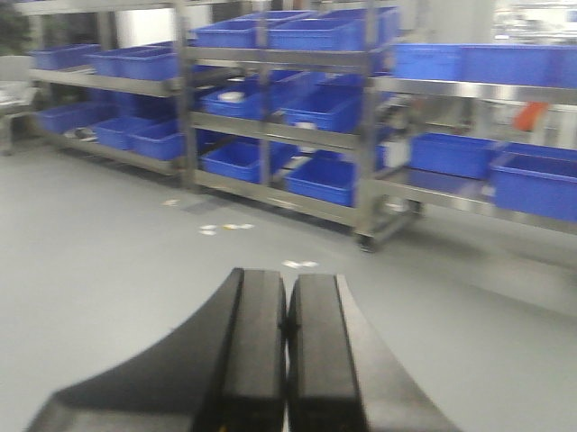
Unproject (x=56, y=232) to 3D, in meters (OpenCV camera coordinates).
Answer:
(-1.222, 0.199, 2.462)

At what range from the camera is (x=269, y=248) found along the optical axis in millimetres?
2262

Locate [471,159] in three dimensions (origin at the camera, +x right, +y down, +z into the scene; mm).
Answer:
(956, -182, 2216)

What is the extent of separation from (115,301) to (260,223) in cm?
98.4

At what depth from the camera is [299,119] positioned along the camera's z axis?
2.395 meters

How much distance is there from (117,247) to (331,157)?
1.291 meters

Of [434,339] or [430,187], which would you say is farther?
[430,187]

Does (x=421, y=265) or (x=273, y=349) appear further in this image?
(x=421, y=265)

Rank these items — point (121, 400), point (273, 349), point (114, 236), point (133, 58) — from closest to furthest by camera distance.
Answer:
point (121, 400)
point (273, 349)
point (114, 236)
point (133, 58)

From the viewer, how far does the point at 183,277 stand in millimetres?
1972

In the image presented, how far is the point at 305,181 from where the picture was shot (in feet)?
8.147

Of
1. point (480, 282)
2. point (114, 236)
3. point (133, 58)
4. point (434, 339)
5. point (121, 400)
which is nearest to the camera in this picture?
point (121, 400)

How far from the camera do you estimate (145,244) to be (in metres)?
2.295

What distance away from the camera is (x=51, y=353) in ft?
4.992

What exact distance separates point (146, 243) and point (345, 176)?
1181 mm

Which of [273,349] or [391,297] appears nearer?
[273,349]

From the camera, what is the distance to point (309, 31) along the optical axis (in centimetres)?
220.1

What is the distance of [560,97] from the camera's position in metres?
1.671

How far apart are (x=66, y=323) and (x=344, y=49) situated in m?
1.714

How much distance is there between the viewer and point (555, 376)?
1.426 meters

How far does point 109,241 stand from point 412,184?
1566 millimetres

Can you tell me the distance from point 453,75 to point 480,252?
90.6cm

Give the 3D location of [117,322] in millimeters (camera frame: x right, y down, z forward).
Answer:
(-604, 474, 1679)
